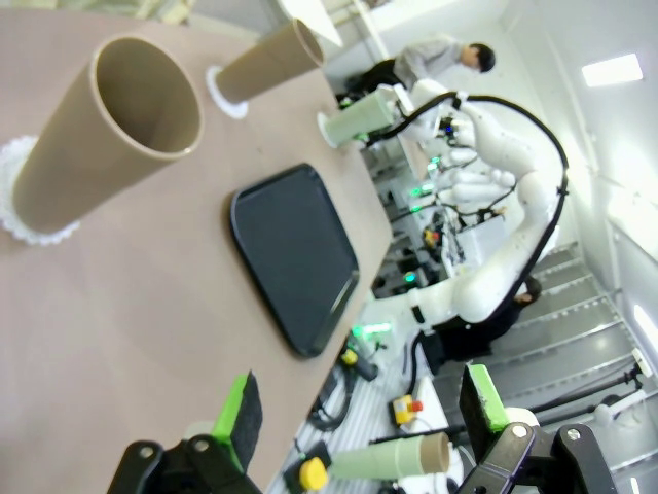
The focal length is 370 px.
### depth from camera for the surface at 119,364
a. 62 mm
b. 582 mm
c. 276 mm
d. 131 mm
c

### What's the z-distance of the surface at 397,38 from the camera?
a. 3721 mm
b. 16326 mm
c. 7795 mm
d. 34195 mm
a

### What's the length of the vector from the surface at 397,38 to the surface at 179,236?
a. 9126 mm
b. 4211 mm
b

